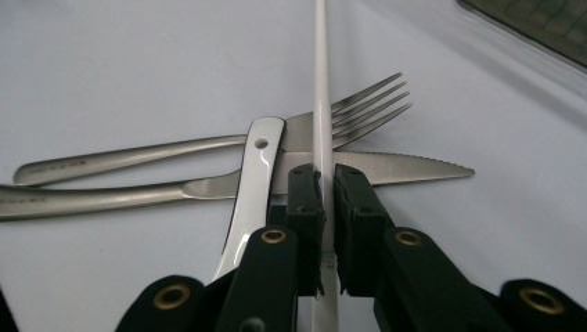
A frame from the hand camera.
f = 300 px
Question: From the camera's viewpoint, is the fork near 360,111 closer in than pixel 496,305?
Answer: nope

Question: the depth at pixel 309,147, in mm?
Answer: 144 mm

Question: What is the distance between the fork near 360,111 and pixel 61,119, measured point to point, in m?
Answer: 0.162 m

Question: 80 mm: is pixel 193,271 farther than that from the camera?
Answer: yep

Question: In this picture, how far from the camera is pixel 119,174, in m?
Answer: 0.148 m

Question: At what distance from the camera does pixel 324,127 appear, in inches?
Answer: 4.5 in

